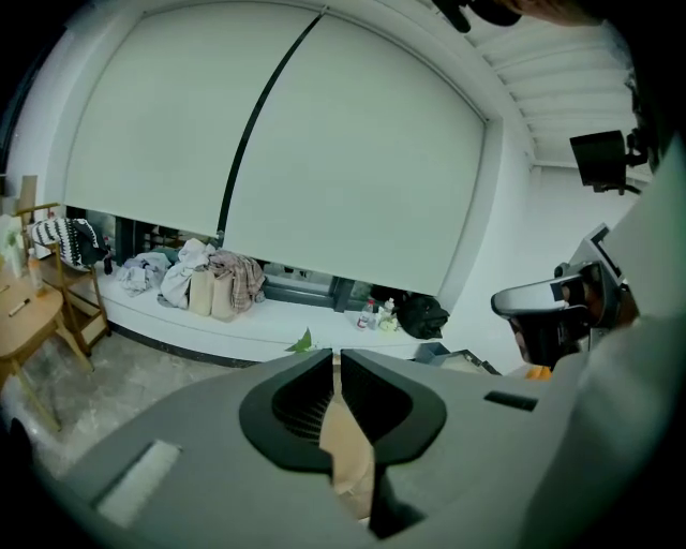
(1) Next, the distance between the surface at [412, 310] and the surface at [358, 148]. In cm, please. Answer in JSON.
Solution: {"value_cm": 123.4}
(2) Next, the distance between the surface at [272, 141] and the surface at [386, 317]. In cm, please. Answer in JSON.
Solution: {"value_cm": 137.2}
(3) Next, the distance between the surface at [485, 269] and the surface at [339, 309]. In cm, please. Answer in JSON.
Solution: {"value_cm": 143.2}
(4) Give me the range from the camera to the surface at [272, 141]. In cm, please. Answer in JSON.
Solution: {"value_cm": 70.6}
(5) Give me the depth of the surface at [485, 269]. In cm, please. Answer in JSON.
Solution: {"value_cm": 124.3}
